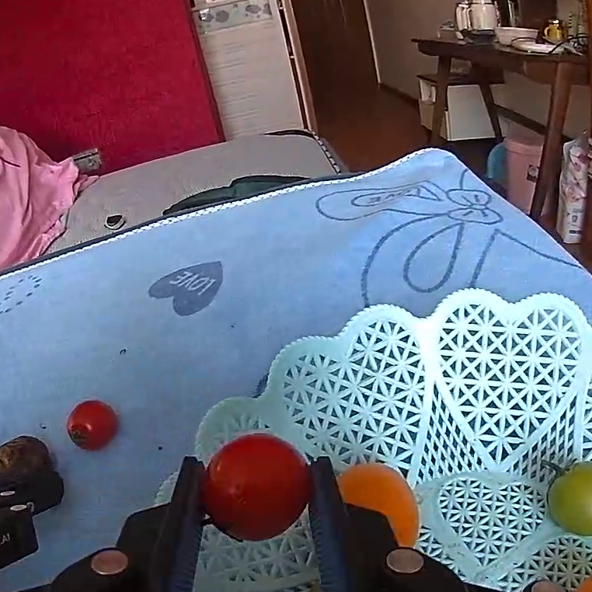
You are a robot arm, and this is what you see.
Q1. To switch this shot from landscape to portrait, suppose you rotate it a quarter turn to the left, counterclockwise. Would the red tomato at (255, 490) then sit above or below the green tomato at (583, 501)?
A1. below

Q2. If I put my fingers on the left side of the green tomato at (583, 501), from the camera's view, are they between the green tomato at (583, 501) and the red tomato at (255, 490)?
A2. yes

